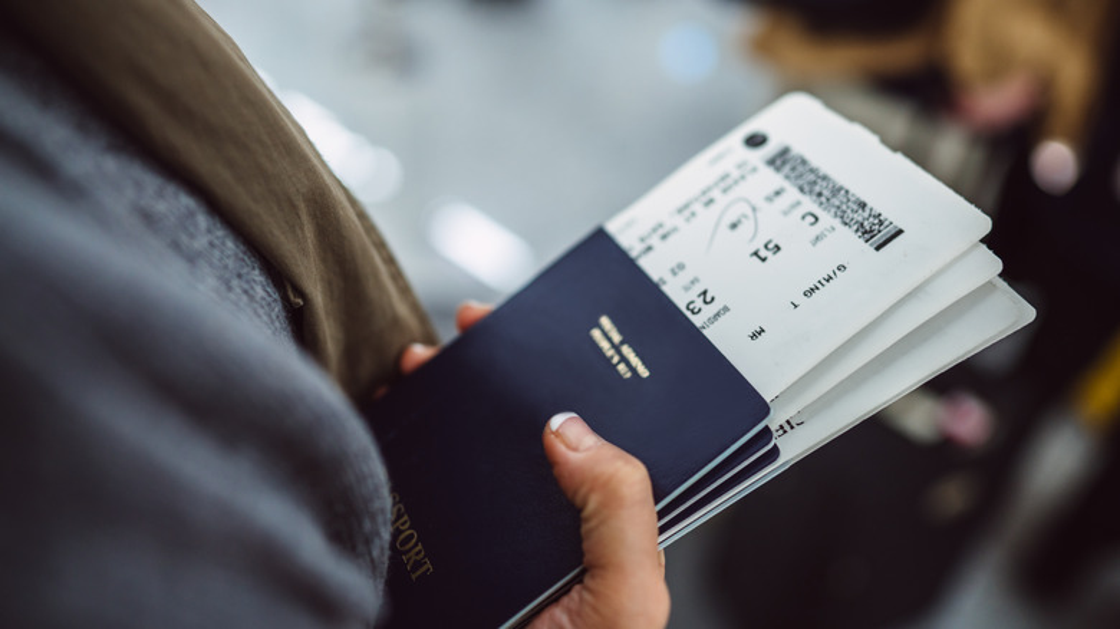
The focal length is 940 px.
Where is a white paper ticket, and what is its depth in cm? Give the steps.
Location: (794, 237)
Edges: (639, 263), (975, 208)
Apparent size = √((975 - 639)² + (263 - 208)²) = 340 px
Real size ≈ 11.1 cm
Distance = focal length × real size / apparent size = 940 × 11.1 / 340 = 30.7 cm
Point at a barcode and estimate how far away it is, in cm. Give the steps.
Location: (834, 198)
Edges: (774, 154), (890, 240)
Apparent size = √((890 - 774)² + (240 - 154)²) = 144 px
Real size ≈ 4.8 cm
Distance = focal length × real size / apparent size = 940 × 4.8 / 144 = 31.3 cm
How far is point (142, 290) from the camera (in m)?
0.190
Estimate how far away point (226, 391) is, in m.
0.200
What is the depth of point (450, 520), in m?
0.307
